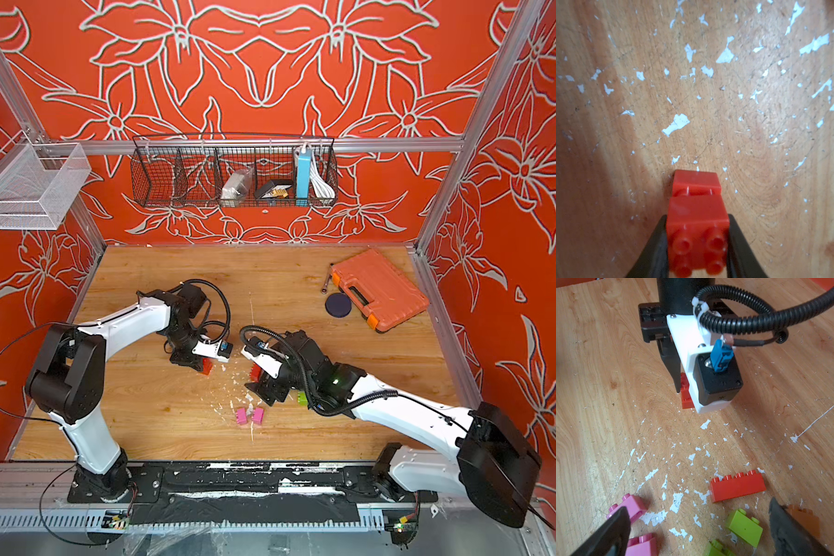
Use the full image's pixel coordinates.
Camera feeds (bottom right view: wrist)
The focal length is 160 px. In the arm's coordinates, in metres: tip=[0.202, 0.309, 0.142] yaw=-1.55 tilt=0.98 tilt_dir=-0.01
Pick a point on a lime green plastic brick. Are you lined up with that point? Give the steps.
Lime green plastic brick: at (745, 525)
Going straight down, the gripper lands at: (696, 517)
Gap right in the image ≈ 0.053 m
Gap up in the image ≈ -0.006 m
Image right, in the arm's axes = (cos(yaw), sin(yaw)) = (cos(-1.55), sin(-1.55)) = (0.021, -1.000)
Image up, in the arm's axes = (-sin(yaw), cos(yaw)) = (1.000, 0.021)
Move = gap right × image right + gap up × image up = 0.053 × (0.021, -1.000) + (-0.006) × (1.000, 0.021) = (-0.005, -0.053) m
Goal = tip + move = (0.202, 0.309) + (-0.005, -0.053) = (0.197, 0.256) m
Distance to move = √((-0.005)² + (-0.053)²) = 0.053 m
Lined up (within 0.02 m)? 0.053 ≥ 0.02, so no
